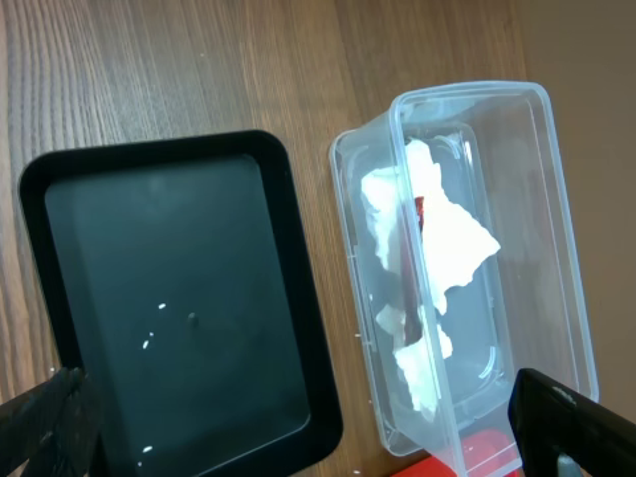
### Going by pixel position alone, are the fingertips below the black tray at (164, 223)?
yes

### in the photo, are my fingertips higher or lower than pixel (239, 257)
lower

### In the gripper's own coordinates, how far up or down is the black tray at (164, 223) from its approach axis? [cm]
6.6cm down

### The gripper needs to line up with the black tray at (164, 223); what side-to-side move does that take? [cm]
11.1cm left

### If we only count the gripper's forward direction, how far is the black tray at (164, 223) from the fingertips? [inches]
approx. 9.4in

